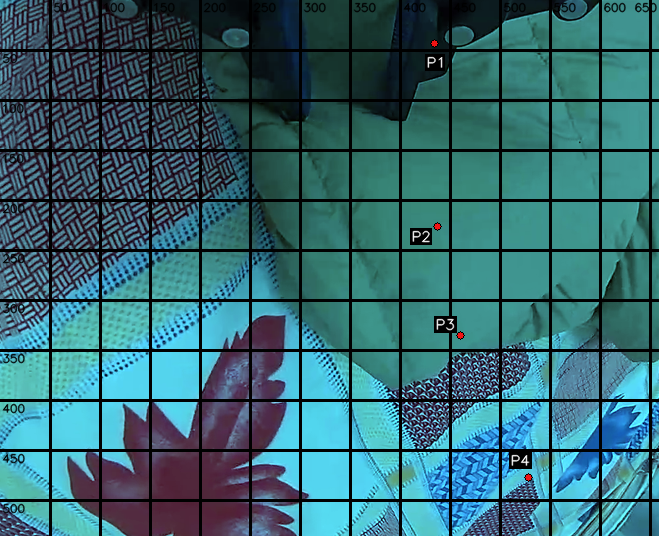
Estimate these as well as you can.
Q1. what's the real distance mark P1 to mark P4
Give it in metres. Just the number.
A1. 0.343

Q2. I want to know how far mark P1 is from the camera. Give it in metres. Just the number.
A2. 0.069

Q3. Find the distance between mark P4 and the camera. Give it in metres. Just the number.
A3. 0.265

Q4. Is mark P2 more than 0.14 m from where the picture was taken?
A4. no

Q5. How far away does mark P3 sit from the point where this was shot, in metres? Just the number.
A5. 0.114

